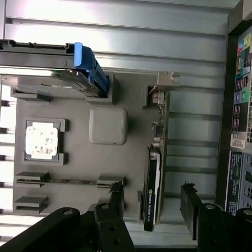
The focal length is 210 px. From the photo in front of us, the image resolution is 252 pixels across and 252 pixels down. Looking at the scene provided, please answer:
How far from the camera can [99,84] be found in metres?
0.215

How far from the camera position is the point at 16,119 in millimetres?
305

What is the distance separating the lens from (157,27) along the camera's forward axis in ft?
0.982

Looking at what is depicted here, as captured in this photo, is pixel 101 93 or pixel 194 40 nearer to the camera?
pixel 101 93

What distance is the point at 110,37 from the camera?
303 mm

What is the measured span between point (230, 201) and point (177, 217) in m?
0.080

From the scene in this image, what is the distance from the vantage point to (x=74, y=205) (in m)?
0.303

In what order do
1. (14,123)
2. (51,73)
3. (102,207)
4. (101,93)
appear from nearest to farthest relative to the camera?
1. (102,207)
2. (51,73)
3. (101,93)
4. (14,123)

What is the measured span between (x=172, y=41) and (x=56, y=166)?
0.814 feet

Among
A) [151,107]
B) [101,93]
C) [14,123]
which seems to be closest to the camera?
[101,93]

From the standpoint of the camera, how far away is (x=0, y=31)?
12.28 inches

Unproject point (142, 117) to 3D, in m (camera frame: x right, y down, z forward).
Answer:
(0.024, -0.012, 0.298)

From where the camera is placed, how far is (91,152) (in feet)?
0.991

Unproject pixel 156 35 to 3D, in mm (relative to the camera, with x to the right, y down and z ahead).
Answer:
(44, -132, 300)

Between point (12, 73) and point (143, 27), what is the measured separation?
0.208 metres

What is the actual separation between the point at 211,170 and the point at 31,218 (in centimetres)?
27.9

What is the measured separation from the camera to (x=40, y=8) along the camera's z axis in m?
0.307

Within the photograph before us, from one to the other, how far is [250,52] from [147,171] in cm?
19.3

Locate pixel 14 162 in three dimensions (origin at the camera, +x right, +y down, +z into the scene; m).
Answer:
(-0.159, 0.052, 0.306)

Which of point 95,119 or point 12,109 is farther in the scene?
point 12,109

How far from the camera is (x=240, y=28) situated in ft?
0.837

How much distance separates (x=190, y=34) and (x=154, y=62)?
6.7 cm
